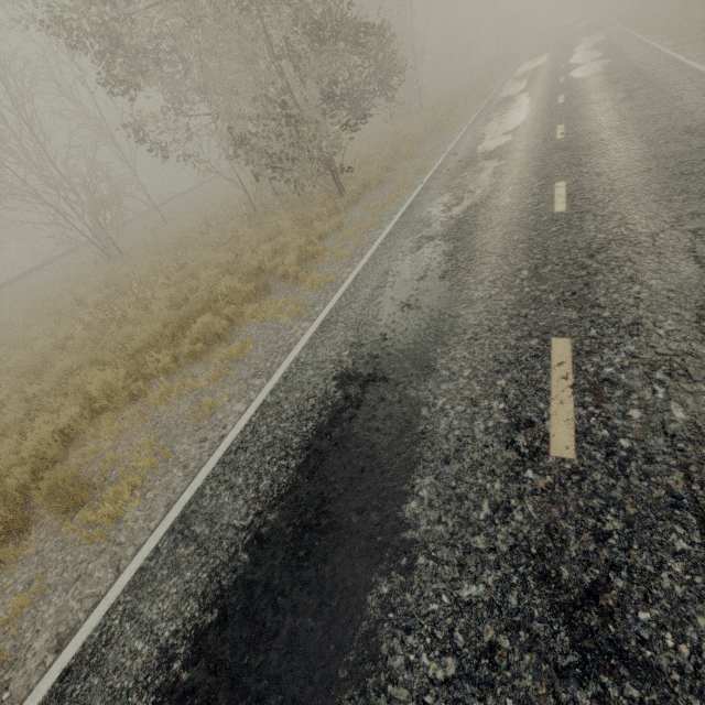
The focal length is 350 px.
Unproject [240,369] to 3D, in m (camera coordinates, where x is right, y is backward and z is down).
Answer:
(-1.91, -6.04, 0.29)

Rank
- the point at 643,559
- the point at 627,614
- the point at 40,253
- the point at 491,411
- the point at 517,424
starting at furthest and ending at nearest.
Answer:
the point at 40,253 > the point at 491,411 > the point at 517,424 > the point at 643,559 > the point at 627,614

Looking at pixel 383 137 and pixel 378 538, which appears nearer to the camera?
pixel 378 538

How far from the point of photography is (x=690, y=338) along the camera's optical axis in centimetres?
324

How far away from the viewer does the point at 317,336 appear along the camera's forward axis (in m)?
5.69

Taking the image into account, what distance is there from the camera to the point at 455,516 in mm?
2699

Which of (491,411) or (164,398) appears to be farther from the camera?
(164,398)

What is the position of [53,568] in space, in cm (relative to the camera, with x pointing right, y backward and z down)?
(-337, -398, 244)

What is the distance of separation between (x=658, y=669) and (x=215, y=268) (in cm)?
1081

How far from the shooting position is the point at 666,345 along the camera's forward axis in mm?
3266

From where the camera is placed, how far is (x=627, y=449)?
2656 mm

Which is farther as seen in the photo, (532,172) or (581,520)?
(532,172)

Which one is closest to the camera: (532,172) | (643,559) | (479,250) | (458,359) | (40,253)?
(643,559)

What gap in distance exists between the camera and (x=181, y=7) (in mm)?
9750

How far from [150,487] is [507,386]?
4.45 meters

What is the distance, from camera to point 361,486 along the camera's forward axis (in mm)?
3188

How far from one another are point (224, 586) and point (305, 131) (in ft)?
39.4

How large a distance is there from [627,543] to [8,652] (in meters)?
5.30

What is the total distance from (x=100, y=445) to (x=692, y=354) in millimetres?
7580

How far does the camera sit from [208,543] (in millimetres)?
3316

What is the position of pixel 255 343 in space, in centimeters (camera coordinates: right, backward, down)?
(-183, -662, -18)

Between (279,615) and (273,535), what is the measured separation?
0.63 m
